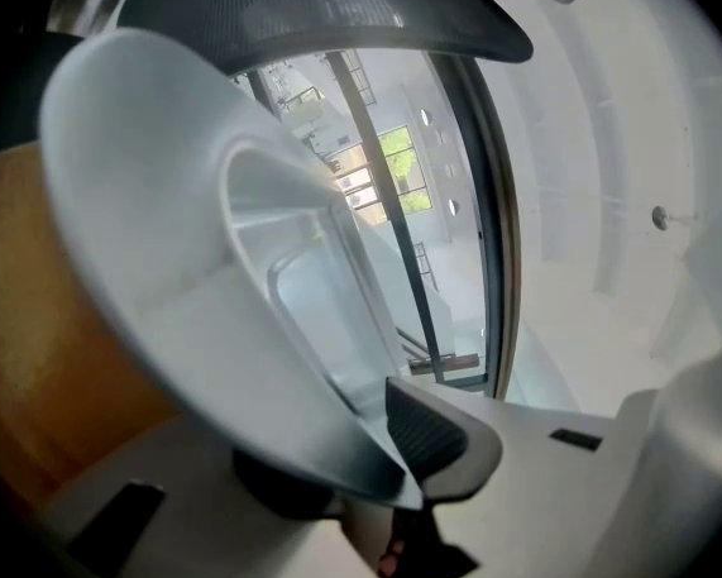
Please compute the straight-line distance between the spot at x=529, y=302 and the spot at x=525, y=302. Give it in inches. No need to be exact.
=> I'd say 3 inches.
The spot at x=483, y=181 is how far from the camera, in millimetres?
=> Around 248 millimetres.
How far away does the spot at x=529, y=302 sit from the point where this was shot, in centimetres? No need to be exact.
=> I'd say 257 centimetres.
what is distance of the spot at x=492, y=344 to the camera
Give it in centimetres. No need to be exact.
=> It's 40 centimetres away.
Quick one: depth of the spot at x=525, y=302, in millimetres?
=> That's 2632 millimetres.
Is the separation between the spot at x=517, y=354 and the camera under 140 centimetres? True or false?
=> False.
